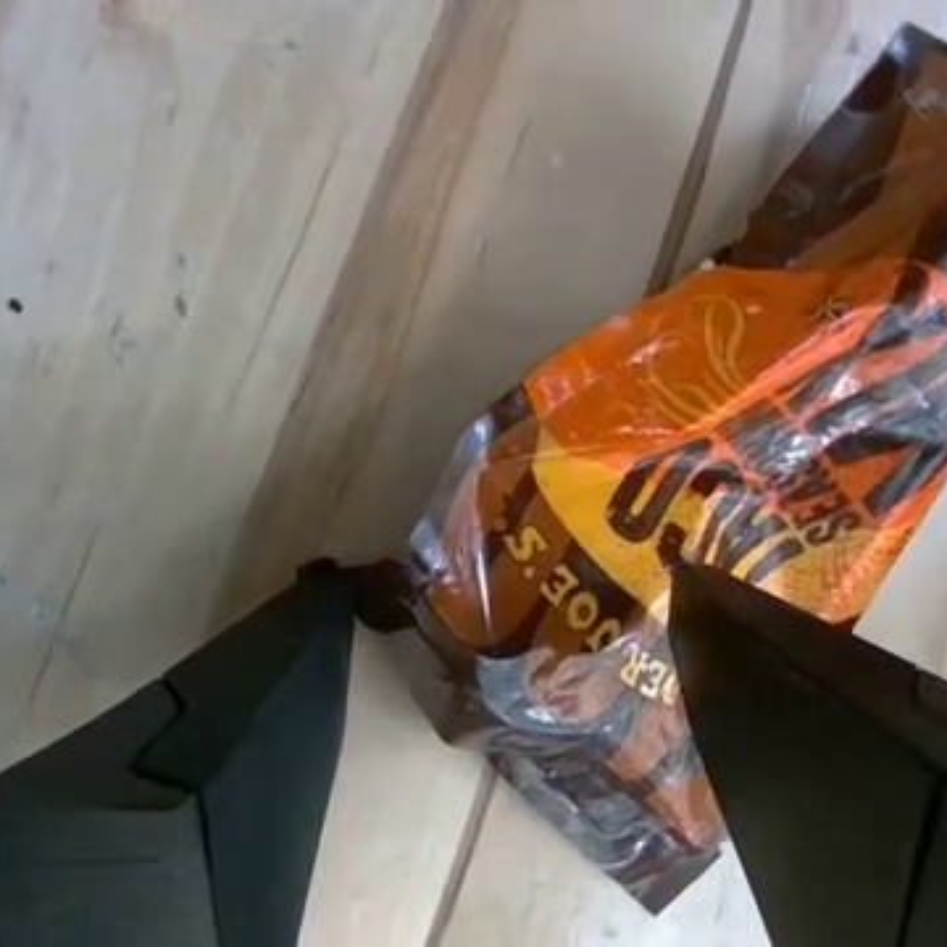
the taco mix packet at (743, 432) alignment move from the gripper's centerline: right 22 mm; up 27 mm
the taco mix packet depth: 93 mm
